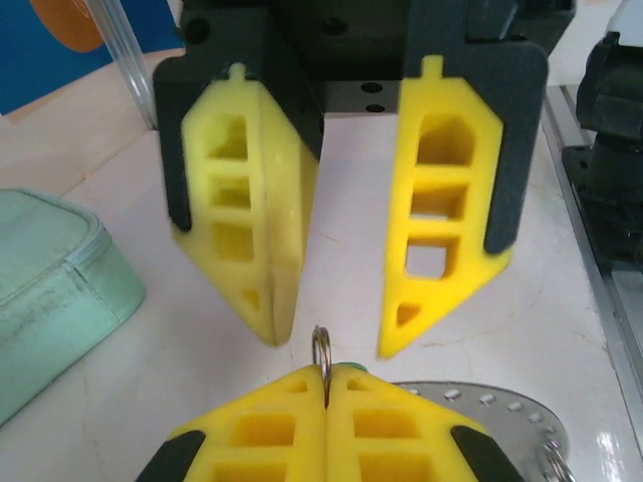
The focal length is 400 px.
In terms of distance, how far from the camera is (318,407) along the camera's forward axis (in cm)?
7.3

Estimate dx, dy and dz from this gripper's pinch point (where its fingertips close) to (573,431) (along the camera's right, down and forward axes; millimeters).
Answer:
(149, 80, 141)

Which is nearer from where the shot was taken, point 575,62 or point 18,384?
point 18,384

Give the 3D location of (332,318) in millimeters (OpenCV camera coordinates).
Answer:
(8, 66, 335)

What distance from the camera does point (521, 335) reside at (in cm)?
29.0

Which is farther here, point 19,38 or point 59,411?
point 19,38

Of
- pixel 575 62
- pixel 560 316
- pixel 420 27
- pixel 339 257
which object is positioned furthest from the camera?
pixel 575 62

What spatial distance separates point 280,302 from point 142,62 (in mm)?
840

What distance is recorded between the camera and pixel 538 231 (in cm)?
37.0

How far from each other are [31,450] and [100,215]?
0.336 meters

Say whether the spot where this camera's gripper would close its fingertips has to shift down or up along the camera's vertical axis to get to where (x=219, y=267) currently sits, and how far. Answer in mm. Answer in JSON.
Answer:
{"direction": "up", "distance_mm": 28}

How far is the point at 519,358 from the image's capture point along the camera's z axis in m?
0.276

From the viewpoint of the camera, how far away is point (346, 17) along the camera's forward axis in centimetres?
8.9

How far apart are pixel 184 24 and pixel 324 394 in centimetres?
8.3

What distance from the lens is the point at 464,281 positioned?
0.270ft

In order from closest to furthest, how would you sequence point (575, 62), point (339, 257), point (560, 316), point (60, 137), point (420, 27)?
point (420, 27), point (560, 316), point (339, 257), point (575, 62), point (60, 137)

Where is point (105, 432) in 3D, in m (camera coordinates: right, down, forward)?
(-0.160, 0.142, 0.290)

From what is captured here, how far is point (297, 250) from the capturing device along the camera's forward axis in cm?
11.4

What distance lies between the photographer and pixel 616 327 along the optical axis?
11.09 inches

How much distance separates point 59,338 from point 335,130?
1.517ft

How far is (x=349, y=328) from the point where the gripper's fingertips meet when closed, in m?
0.234

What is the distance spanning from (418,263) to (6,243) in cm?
37.5

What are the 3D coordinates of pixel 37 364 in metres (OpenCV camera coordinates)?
(-0.230, 0.100, 0.316)

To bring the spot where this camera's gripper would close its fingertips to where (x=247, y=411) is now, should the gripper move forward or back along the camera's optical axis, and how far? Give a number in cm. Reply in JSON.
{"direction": "back", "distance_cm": 2.2}

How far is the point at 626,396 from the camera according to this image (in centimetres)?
24.5

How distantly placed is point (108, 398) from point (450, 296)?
0.324 metres

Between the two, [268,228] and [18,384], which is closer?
[268,228]
